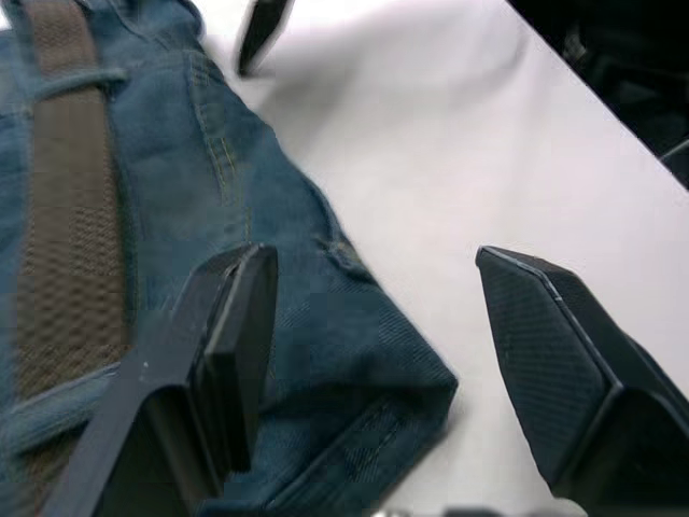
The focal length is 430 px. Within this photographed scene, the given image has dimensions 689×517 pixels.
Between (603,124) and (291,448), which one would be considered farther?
(603,124)

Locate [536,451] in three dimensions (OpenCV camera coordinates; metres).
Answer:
(0.033, 0.033, 0.070)

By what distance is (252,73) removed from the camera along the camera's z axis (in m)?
0.262

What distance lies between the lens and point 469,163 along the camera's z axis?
0.184m

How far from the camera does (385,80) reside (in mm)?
238

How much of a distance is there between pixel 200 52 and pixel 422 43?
0.435 feet

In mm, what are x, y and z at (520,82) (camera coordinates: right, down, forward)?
(92, -91, 216)

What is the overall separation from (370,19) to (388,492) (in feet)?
0.951

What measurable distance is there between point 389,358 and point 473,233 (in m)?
0.066

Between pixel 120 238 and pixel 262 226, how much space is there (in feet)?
0.185

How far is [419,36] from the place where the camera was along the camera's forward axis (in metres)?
0.265

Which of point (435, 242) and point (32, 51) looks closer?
point (435, 242)

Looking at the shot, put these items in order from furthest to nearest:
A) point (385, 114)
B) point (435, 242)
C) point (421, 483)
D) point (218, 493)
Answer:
point (385, 114) > point (435, 242) > point (421, 483) > point (218, 493)

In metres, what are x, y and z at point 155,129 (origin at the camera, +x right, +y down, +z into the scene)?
(-0.091, -0.062, 0.204)

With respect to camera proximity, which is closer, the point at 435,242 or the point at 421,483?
the point at 421,483

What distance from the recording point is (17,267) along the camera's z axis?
16.4 cm

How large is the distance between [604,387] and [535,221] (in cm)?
11.3

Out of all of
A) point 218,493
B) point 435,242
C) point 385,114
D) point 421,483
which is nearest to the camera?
point 218,493

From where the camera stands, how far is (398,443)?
0.368ft

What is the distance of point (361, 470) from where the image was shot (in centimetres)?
11.0

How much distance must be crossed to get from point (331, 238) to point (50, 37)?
23.8 centimetres

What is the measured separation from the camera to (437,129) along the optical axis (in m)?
0.202

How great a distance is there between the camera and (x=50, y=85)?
8.95 inches
